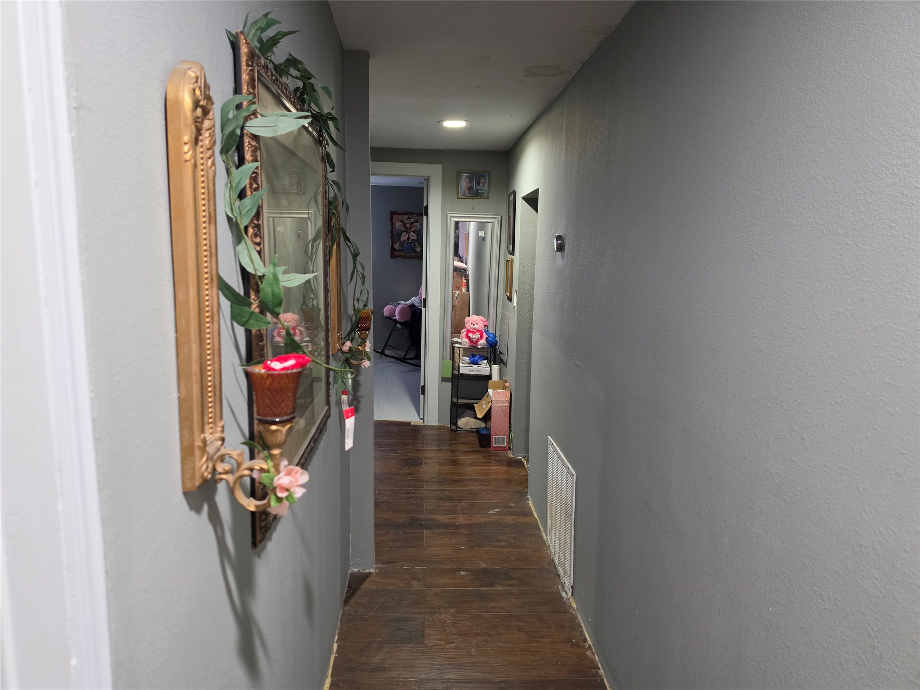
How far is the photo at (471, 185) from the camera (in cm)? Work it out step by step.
Opposite edges: (457, 185), (489, 185)
Physical size ≈ 26.0 cm
Apparent size = 489 - 457 = 32 px
Focal length ≈ 610 px
Depth = focal length · physical size / apparent size = 610 · 26.0 / 32 = 495.6 cm
